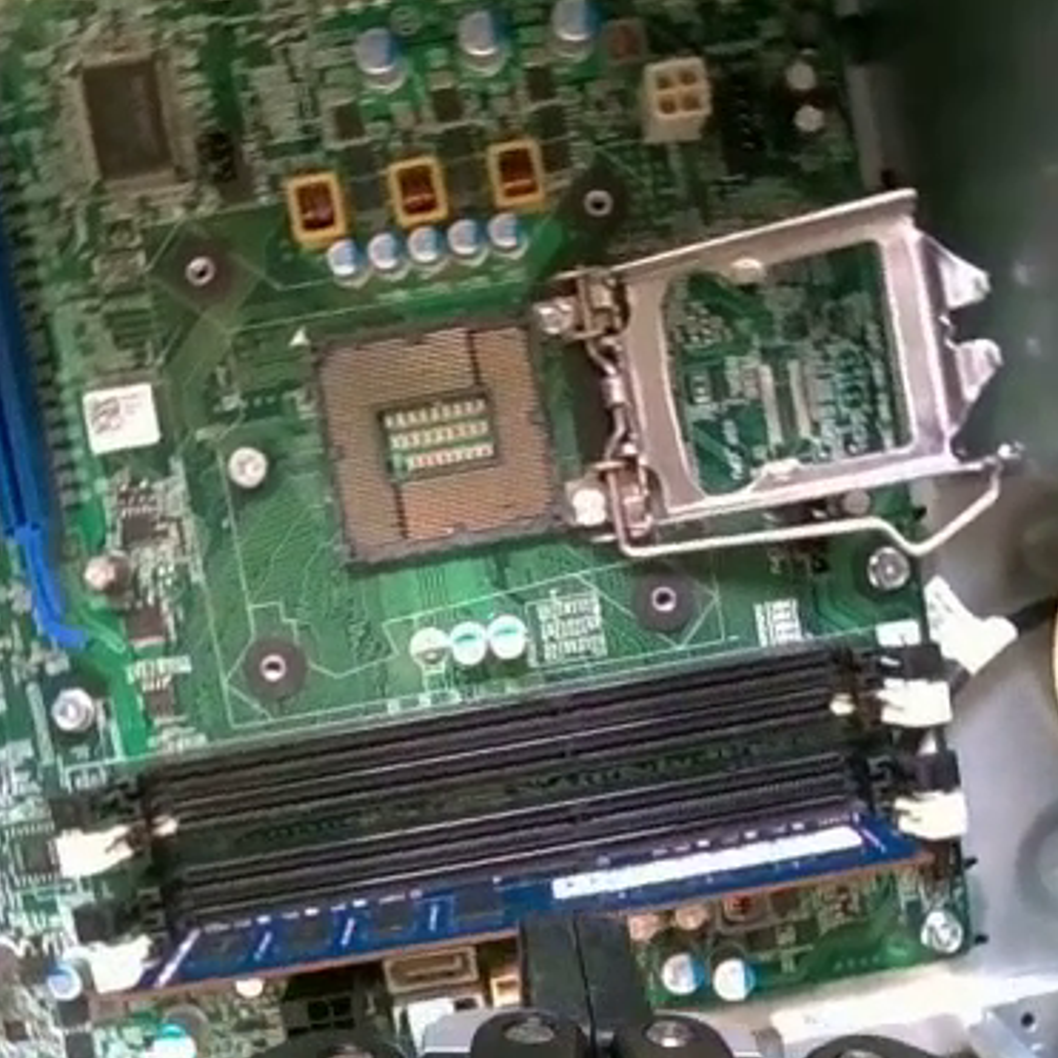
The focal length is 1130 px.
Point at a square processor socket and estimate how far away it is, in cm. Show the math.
Pixel: (440, 440)
Opposite edges: (418, 332), (457, 546)
Size in pixels = √((457 - 418)² + (546 - 332)²) = 218 px
Physical size ≈ 4.0 cm
Distance = focal length · physical size / size in pixels = 1130 · 4.0 / 218 = 20.7 cm
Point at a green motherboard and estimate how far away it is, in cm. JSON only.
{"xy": [306, 146], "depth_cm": 20.8}
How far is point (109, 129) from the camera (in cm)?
20.7
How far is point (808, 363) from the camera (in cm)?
21.2
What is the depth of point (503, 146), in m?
0.20
